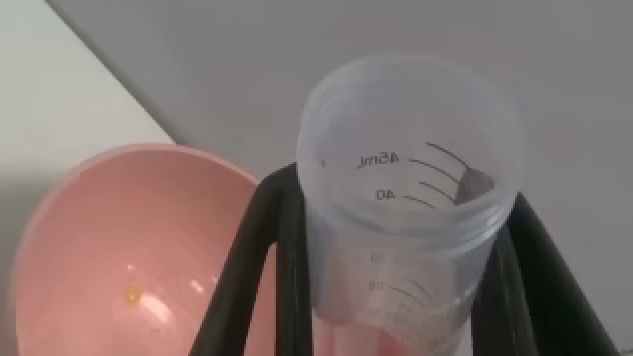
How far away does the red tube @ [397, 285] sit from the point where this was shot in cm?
10.0 cm.
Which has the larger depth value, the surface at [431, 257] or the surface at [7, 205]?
The surface at [7, 205].
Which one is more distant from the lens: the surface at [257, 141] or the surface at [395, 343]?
The surface at [257, 141].
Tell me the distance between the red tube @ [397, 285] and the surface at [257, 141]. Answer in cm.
25.3 cm.
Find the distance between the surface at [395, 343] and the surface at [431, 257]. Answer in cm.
2.1 cm.
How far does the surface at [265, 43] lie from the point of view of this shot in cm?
31.6 cm.
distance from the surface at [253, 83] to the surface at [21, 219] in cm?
12.5 cm.
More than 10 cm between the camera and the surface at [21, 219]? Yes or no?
Yes.
